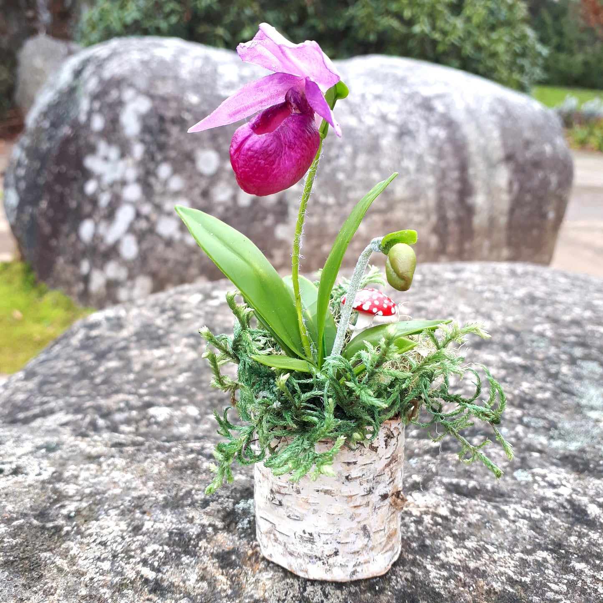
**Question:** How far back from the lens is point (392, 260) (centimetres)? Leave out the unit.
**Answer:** 32.1

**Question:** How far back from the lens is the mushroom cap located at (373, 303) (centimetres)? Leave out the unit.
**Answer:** 37.5

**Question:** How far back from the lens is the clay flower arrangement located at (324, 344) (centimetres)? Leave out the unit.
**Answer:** 37.6

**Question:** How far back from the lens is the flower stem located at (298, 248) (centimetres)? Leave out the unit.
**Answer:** 35.0

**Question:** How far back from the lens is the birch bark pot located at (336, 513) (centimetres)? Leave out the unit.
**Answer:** 36.5

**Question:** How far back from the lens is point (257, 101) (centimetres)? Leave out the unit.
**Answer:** 32.0

